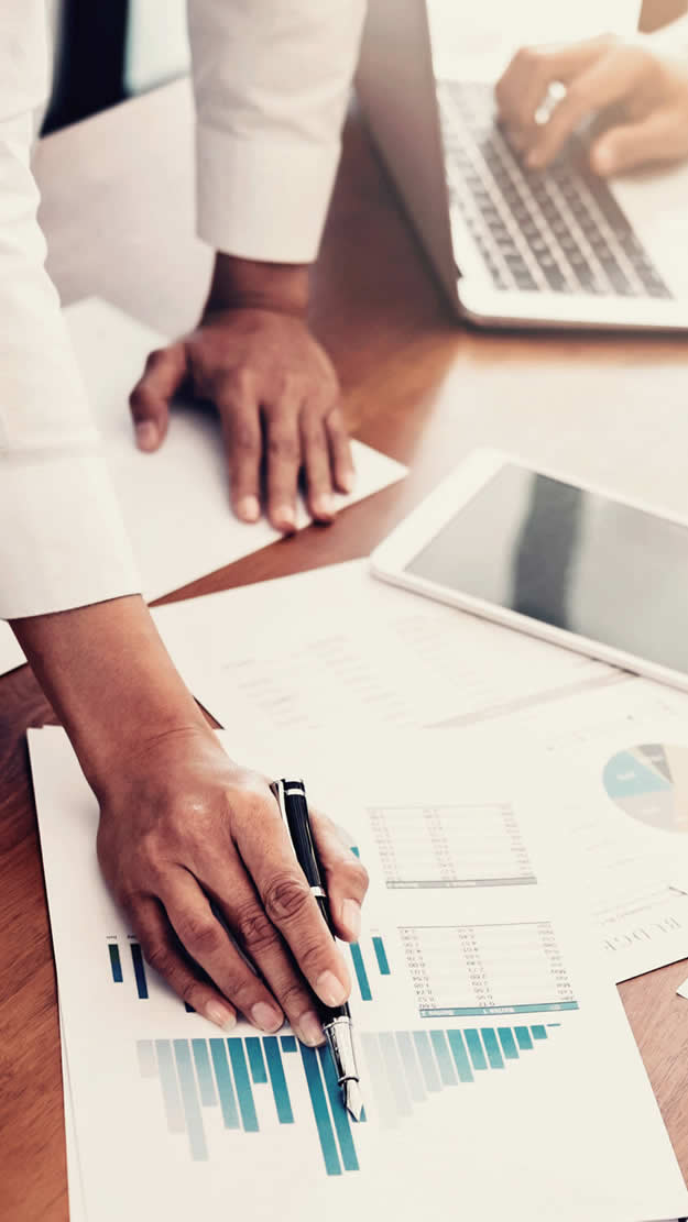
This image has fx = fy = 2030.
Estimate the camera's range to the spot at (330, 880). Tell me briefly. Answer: I'd estimate 0.766 meters.
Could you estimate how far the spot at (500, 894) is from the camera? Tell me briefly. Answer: 0.787 meters, roughly.
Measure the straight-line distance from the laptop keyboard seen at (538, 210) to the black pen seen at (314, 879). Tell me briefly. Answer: 0.564 meters or so.
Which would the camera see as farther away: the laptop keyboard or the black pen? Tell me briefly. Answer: I think the laptop keyboard.
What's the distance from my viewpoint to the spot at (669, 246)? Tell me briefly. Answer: I'd say 1.156 meters.
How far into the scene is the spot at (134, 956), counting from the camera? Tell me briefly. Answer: I'd estimate 0.753 meters.
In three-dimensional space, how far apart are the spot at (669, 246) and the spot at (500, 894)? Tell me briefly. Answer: It's about 0.502 meters.
